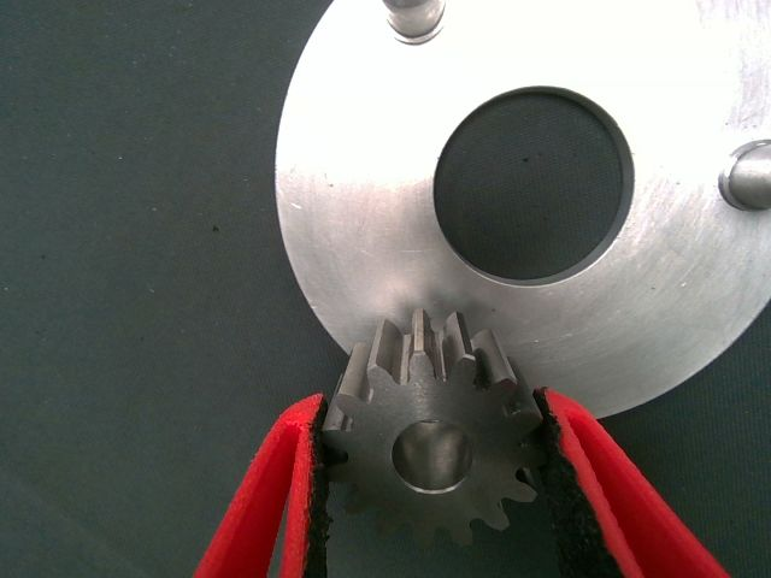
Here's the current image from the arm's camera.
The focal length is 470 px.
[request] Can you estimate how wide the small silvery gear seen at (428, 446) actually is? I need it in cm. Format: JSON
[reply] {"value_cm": 3.9}
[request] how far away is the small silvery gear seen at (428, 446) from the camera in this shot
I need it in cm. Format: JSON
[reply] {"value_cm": 8.9}
